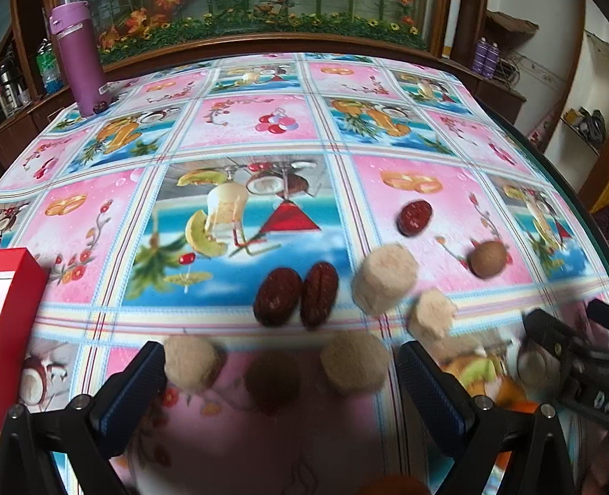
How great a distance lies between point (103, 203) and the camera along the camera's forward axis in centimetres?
15.9

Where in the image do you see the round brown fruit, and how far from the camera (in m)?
(487, 259), 0.129 m

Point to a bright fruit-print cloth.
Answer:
[249,122]

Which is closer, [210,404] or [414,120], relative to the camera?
[210,404]

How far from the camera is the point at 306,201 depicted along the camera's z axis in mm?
166

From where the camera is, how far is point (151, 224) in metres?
0.147

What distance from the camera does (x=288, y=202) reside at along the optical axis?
0.164m

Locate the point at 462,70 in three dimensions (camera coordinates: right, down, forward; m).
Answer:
(0.764, -0.848, 0.926)

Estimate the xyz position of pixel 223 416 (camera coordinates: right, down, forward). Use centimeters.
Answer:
(-3.0, 6.5, 8.6)

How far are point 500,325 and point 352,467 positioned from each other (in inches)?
4.27

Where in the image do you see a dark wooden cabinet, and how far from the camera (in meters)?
(285, 42), 0.867 meters

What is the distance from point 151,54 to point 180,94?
876mm

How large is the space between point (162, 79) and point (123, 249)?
391 mm

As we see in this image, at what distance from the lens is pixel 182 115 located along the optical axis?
0.249m

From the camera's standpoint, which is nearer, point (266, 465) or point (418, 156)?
point (266, 465)

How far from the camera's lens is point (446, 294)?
0.130m

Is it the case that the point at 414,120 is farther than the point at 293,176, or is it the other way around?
the point at 414,120

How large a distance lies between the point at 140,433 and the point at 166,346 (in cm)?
4.1

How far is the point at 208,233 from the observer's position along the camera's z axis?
14.5 cm

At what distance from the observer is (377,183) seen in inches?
7.20
